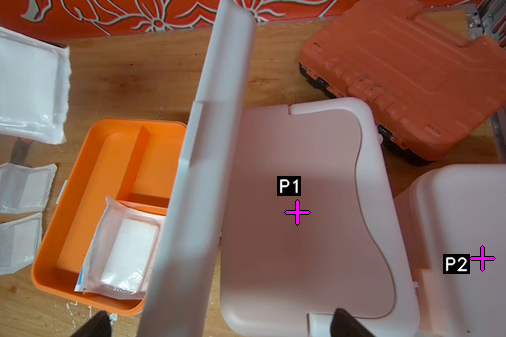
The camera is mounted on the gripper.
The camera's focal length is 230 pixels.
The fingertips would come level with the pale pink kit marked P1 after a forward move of 114 millimeters.
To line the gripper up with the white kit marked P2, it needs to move 191 millimeters right.
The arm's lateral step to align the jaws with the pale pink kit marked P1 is 66 millimeters right.
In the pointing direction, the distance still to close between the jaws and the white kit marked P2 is 68 millimeters.
